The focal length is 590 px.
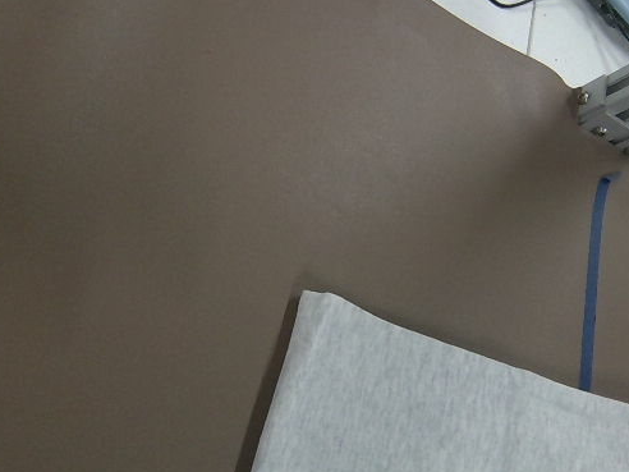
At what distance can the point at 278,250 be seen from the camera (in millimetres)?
293

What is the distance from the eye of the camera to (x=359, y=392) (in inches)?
11.32

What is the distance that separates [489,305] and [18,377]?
0.789 ft

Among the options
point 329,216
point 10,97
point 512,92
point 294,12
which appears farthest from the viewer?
point 512,92

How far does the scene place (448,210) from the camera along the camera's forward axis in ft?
1.134

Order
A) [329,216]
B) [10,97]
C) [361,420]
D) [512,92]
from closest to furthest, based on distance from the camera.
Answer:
[10,97], [361,420], [329,216], [512,92]

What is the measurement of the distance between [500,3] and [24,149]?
491mm

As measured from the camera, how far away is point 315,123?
320mm

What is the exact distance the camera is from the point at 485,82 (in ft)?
1.266

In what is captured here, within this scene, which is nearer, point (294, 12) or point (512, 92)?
point (294, 12)

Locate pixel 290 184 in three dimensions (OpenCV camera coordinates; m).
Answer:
(-0.012, -0.026, 0.305)

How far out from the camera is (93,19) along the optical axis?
0.917 ft

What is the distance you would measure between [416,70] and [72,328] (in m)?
0.243

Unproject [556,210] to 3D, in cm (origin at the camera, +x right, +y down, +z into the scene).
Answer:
(15.9, -1.7, 38.6)

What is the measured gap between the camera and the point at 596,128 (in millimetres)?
410

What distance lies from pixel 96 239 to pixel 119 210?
0.054ft

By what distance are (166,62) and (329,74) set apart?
0.091 metres

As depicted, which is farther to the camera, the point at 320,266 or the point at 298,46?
the point at 298,46

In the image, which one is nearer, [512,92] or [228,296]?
[228,296]

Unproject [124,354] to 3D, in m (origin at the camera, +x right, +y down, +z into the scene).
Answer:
(-0.078, 0.049, 0.250)

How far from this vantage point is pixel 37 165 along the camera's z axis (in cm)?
25.4

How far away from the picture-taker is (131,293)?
0.844 feet

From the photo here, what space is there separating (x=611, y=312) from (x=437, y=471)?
171 mm
